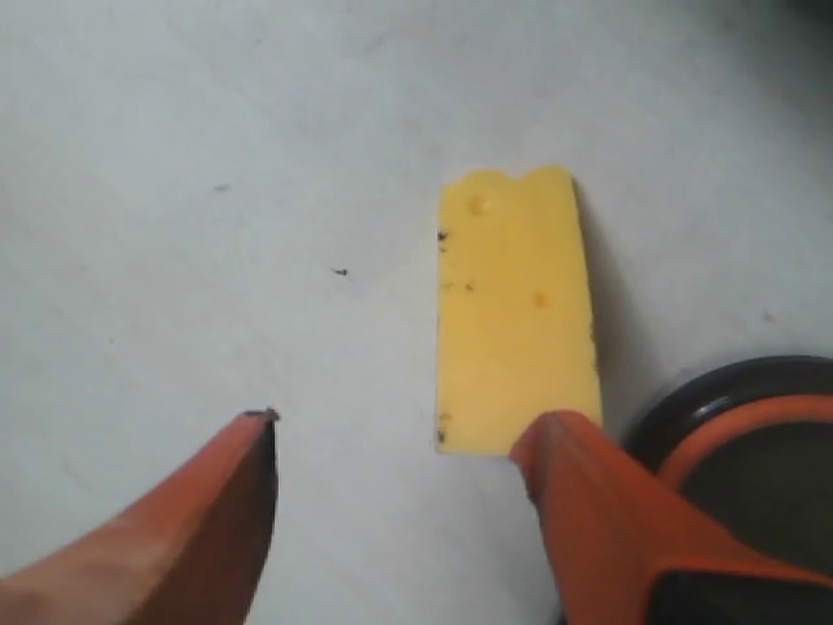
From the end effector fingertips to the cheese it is 3.2 cm.
